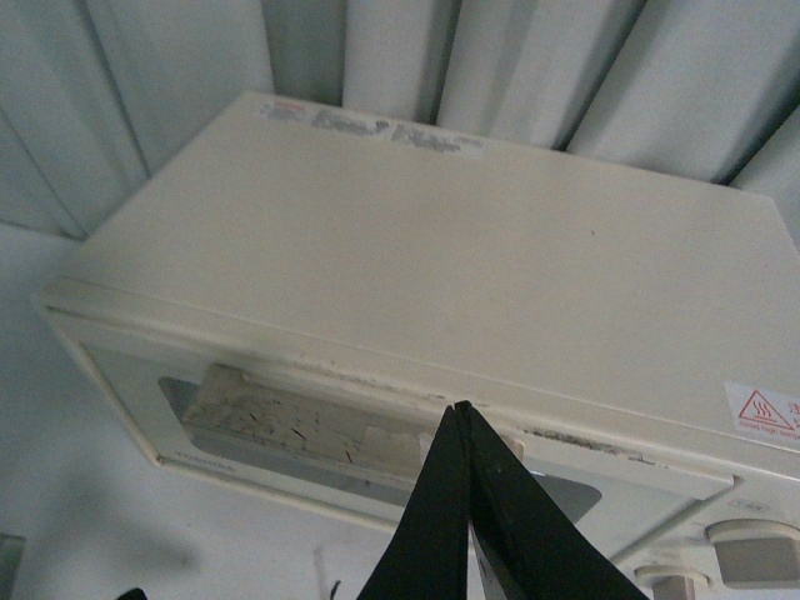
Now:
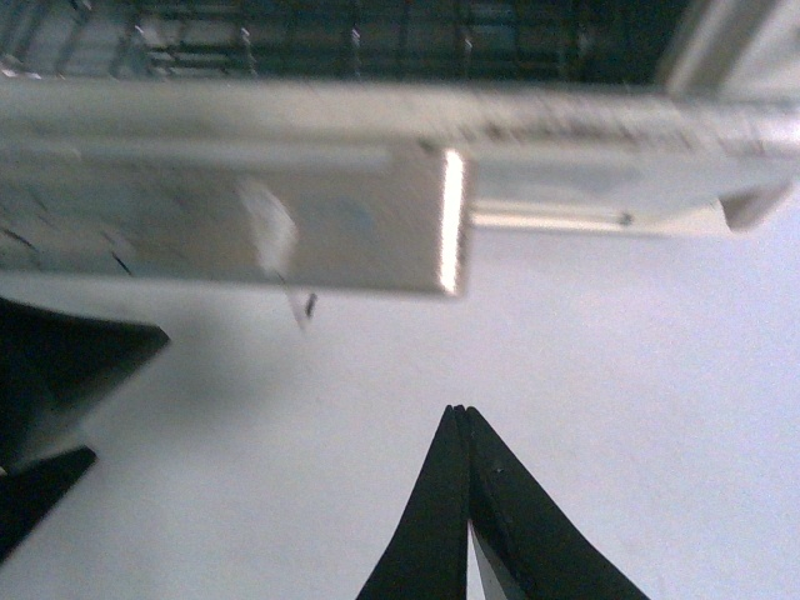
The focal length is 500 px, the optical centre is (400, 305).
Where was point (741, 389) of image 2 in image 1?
out of view
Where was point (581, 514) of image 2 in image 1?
out of view
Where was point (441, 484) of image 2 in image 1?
on the gripper
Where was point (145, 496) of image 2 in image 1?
out of view
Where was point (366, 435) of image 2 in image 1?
out of view
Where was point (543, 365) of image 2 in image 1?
out of view
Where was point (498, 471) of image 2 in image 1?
on the gripper
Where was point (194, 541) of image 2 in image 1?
out of view
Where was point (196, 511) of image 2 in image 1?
out of view
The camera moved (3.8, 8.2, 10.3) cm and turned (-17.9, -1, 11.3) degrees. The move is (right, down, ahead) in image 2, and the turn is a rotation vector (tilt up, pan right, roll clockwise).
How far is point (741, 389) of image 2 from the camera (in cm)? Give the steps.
Same point in image 1: out of view, so can't triangulate
Estimated depth ≈ 23.6 cm
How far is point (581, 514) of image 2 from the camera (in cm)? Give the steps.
Same point in image 1: out of view, so can't triangulate
Estimated depth ≈ 21.7 cm
